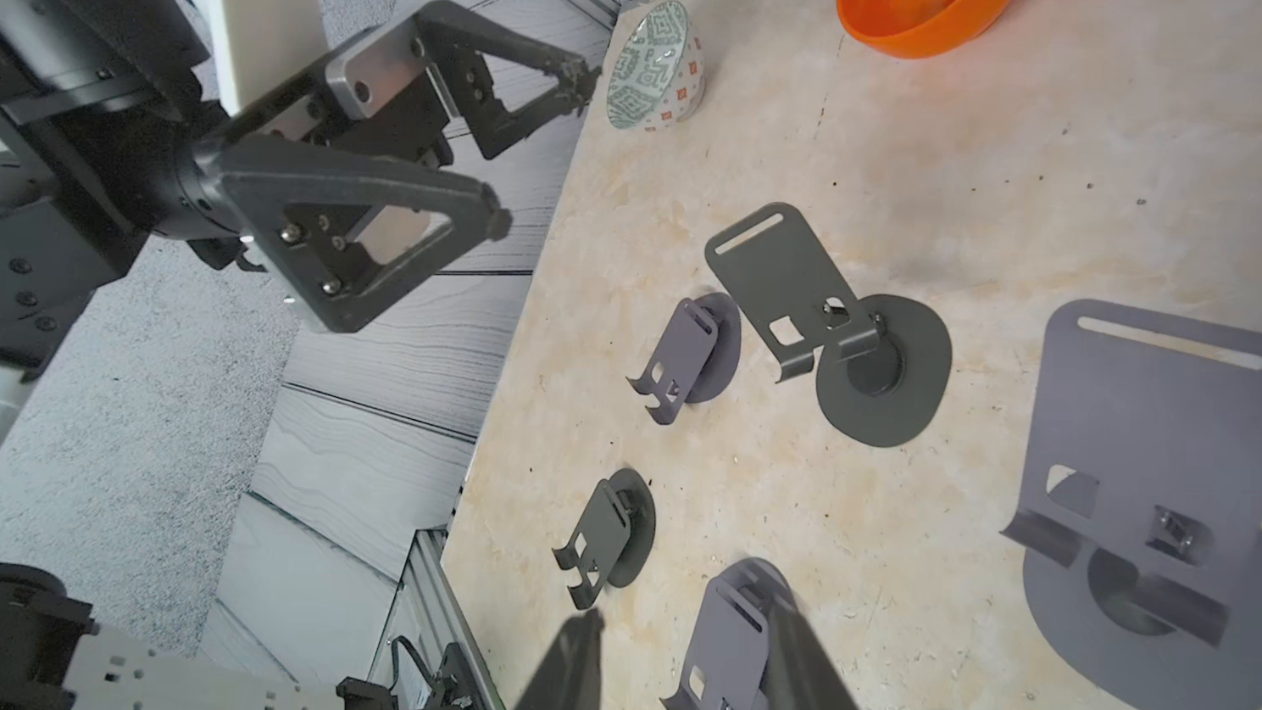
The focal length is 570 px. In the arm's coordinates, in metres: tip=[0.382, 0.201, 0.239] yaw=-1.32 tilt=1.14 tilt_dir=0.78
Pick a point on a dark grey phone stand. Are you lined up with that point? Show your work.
Dark grey phone stand: at (1169, 399)
Where the gripper would land if it went straight down: (1094, 610)
Gap right in the image ~ 0.056 m
Gap up in the image ~ 0.053 m
Image right, in the arm's axes = (cos(yaw), sin(yaw)) = (cos(-1.32), sin(-1.32)) = (0.248, -0.969)
Image up, in the arm's axes = (-sin(yaw), cos(yaw)) = (0.969, 0.248)
Move = gap right * image right + gap up * image up = 0.056 * (0.248, -0.969) + 0.053 * (0.969, 0.248) = (0.065, -0.041) m
Goal = tip + move = (0.382, 0.201) + (0.065, -0.041) = (0.447, 0.160) m
Distance to move = sqrt(0.065**2 + (-0.041)**2) = 0.077 m
Lined up (within 0.02 m)? 0.077 >= 0.02, so no
